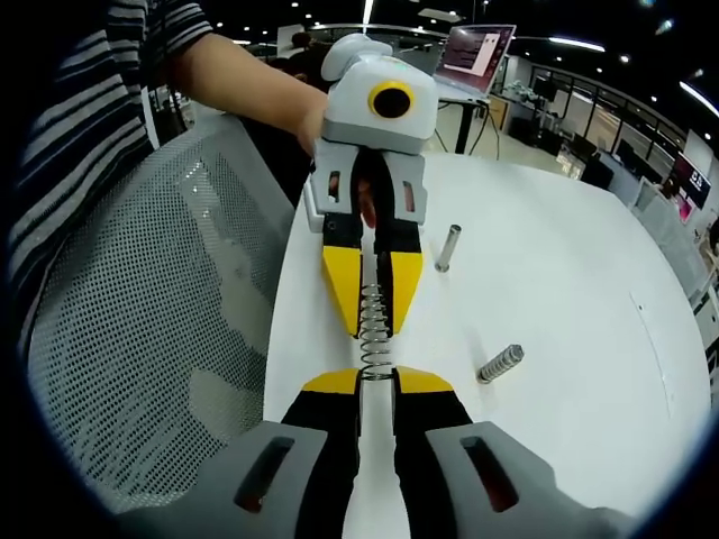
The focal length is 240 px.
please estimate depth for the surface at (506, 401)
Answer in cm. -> 15.7
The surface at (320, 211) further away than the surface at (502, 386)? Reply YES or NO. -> NO
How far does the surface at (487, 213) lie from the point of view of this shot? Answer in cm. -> 34.1
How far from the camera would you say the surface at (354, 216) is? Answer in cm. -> 13.8
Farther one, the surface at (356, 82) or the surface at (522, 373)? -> surface at (522, 373)
